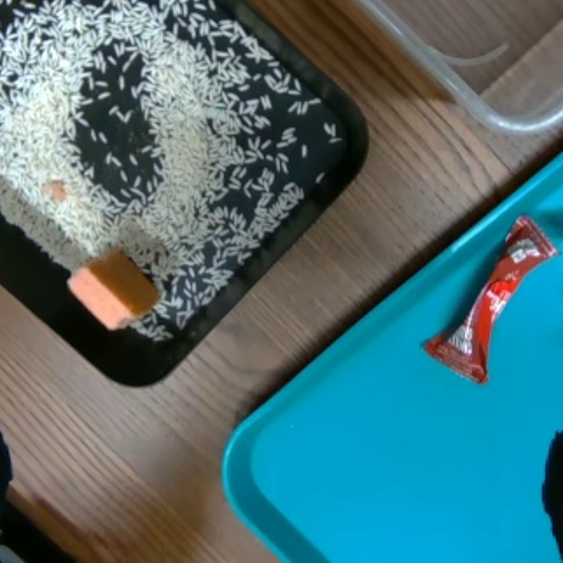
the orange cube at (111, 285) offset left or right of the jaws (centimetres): left by 8.4
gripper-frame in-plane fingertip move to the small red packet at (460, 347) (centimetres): right by 9.3, down by 9.9
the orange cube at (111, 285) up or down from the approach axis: down
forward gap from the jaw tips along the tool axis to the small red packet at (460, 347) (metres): 0.166
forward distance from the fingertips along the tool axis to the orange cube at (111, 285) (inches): 7.1
